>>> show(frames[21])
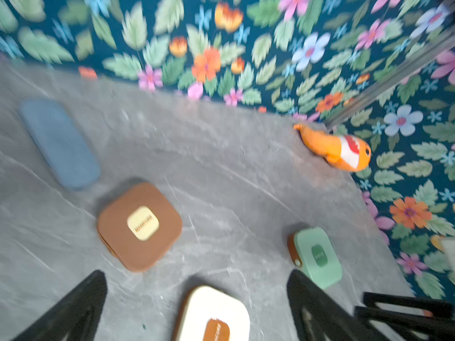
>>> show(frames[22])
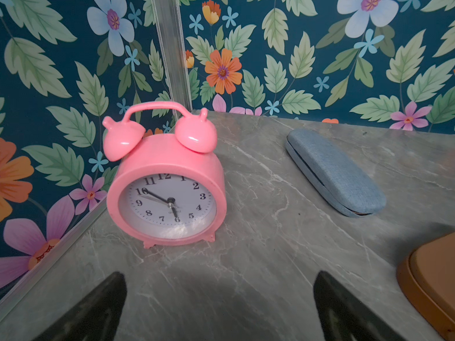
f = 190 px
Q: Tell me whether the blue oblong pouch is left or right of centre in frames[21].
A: Left.
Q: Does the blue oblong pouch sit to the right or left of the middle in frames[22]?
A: Right.
